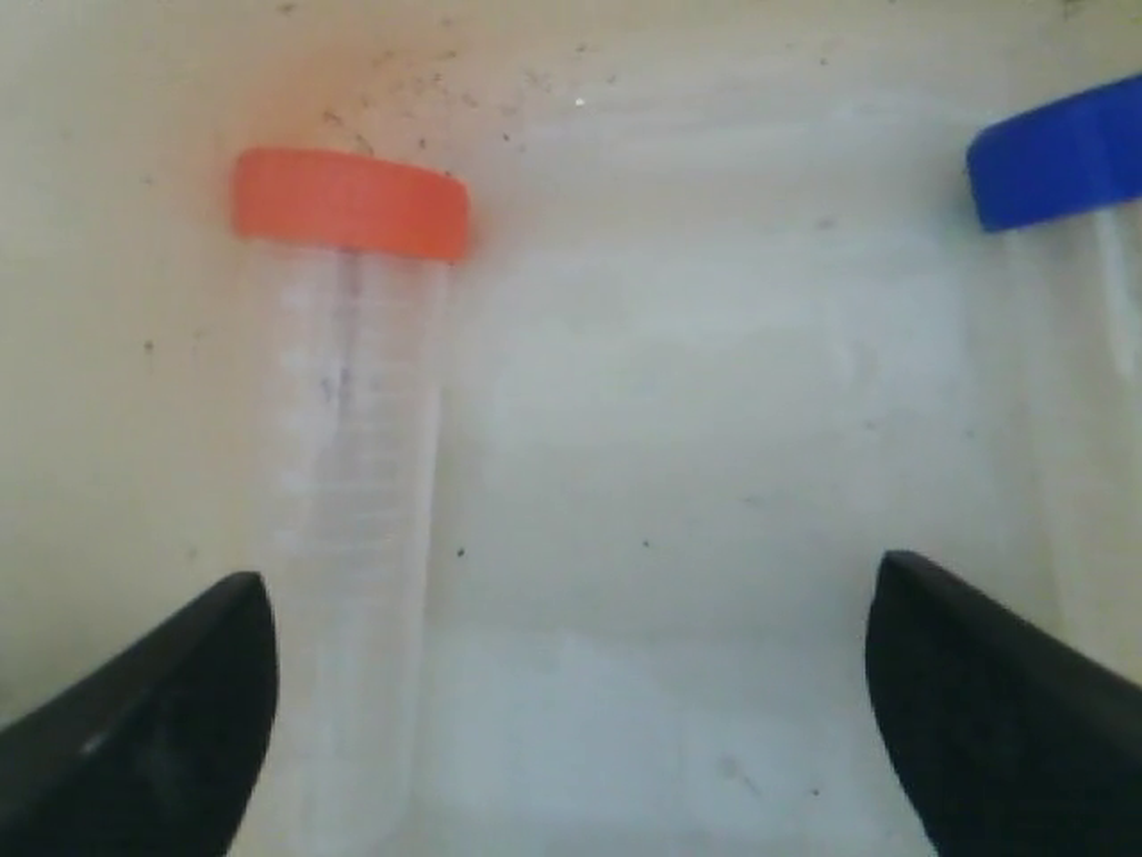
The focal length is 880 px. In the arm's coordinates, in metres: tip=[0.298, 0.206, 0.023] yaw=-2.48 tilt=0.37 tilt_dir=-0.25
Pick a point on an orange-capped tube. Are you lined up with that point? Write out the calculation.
Orange-capped tube: pixel (348, 500)
Where the gripper would land: (592, 583)
Offset right in the picture ≈ -0.041 m
Offset up in the picture ≈ 0.011 m
Picture right, in the arm's axes = (cos(yaw), sin(yaw)) = (cos(-2.48), sin(-2.48)) = (-0.789, -0.614)
Picture up, in the arm's axes = (-sin(yaw), cos(yaw)) = (0.614, -0.789)
Move = offset right × picture right + offset up × picture up = -0.041 × (-0.789, -0.614) + 0.011 × (0.614, -0.789) = (0.039, 0.016) m
New position = tip + move = (0.298, 0.206) + (0.039, 0.016) = (0.337, 0.222) m
Distance to move = √(0.039² + 0.016²) = 0.042 m
Lined up (within 0.02 m)? 0.042 ≥ 0.02, so no
